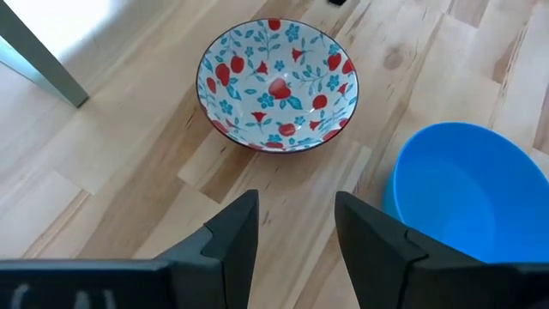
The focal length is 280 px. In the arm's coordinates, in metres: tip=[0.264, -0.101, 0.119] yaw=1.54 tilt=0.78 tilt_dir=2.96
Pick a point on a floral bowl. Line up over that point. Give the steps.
Floral bowl: at (277, 82)
Where the gripper would land: (266, 243)
Offset right in the image ≈ 0.006 m
Offset up in the image ≈ 0.140 m
Image right, in the arm's axes = (cos(yaw), sin(yaw)) = (cos(1.54), sin(1.54)) = (0.031, 1.000)
Image up, in the arm's axes = (-sin(yaw), cos(yaw)) = (-1.000, 0.031)
Move = offset right × image right + offset up × image up = 0.006 × (0.031, 1.000) + 0.140 × (-1.000, 0.031) = (-0.140, 0.010) m
Goal = tip + move = (0.264, -0.101) + (-0.140, 0.010) = (0.124, -0.091) m
Length of the move = √((-0.140)² + 0.010²) = 0.140 m
Lined up to begin with (within 0.02 m)? 0.140 ≥ 0.02, so no
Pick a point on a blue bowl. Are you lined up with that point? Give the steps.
Blue bowl: at (467, 187)
Where the gripper would land: (266, 243)
Offset right in the image ≈ 0.177 m
Offset up in the image ≈ 0.048 m
Image right, in the arm's axes = (cos(yaw), sin(yaw)) = (cos(1.54), sin(1.54)) = (0.031, 1.000)
Image up, in the arm's axes = (-sin(yaw), cos(yaw)) = (-1.000, 0.031)
Move = offset right × image right + offset up × image up = 0.177 × (0.031, 1.000) + 0.048 × (-1.000, 0.031) = (-0.043, 0.178) m
Goal = tip + move = (0.264, -0.101) + (-0.043, 0.178) = (0.221, 0.077) m
Length of the move = √((-0.043)² + 0.178²) = 0.183 m
Lined up (within 0.02 m)? 0.183 ≥ 0.02, so no
